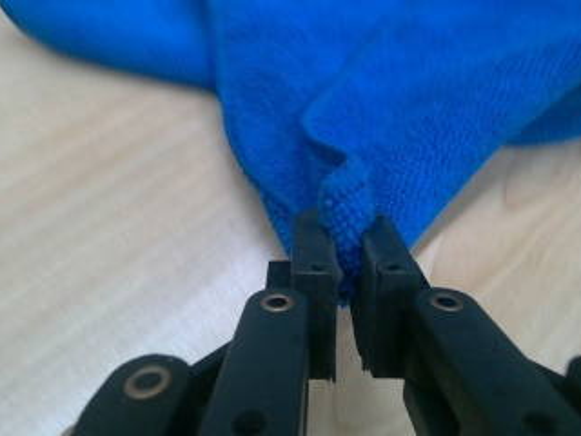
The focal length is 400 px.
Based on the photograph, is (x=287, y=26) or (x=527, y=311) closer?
(x=527, y=311)

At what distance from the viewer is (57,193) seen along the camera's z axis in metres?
0.133

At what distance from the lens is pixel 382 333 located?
0.251ft

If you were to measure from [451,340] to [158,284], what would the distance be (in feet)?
0.295

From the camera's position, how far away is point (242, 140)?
13.1 cm

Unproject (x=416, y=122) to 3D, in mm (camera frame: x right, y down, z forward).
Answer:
(43, -32, 132)

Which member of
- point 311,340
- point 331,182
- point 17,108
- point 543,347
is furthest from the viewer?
point 17,108

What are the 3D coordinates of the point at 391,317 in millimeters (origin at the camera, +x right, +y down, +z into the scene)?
(20, 19, 76)

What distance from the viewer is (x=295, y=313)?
68mm

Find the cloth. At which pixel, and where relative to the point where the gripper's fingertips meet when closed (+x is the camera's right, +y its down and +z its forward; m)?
(420,89), offset (0.037, -0.056, 0.034)

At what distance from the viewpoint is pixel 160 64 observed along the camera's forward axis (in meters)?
0.155

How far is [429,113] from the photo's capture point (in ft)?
0.436

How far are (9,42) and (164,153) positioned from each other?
0.280 feet

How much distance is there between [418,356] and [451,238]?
0.252 ft

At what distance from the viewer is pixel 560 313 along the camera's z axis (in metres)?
0.129

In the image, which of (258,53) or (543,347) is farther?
(258,53)

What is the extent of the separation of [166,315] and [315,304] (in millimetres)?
61

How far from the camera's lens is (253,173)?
123mm
